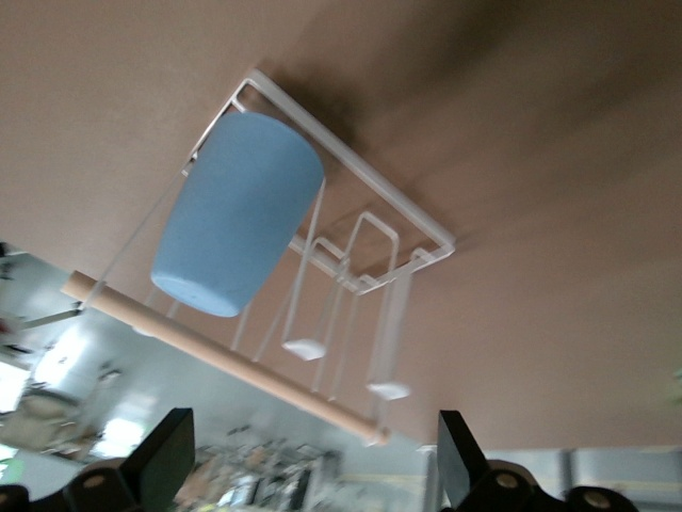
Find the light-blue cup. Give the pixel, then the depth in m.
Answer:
(234, 218), 0.220 m

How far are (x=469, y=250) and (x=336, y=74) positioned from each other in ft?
0.657

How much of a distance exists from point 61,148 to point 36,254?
0.283 m

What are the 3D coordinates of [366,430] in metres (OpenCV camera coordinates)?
(0.016, 0.127, 0.309)

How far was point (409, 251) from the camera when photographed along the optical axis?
40.3cm

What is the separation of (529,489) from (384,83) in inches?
9.60

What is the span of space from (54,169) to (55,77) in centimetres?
13.0

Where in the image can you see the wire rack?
[375, 192]

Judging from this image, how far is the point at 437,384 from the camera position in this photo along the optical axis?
0.659m

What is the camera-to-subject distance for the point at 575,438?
72.1 centimetres

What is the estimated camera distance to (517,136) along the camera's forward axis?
0.280m

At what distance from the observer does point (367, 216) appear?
14.79 inches

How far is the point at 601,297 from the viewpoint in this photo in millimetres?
396

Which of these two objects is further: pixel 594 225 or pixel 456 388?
pixel 456 388

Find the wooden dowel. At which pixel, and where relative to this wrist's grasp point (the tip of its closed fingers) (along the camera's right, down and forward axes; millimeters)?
(245, 368), offset (-55, 9, 109)

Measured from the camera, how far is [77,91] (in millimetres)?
336

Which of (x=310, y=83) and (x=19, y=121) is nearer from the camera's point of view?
(x=310, y=83)

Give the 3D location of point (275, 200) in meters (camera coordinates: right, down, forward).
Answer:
(-0.039, -0.034, 0.233)

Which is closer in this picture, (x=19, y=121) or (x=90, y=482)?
(x=90, y=482)

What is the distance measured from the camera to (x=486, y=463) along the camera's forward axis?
0.115 m
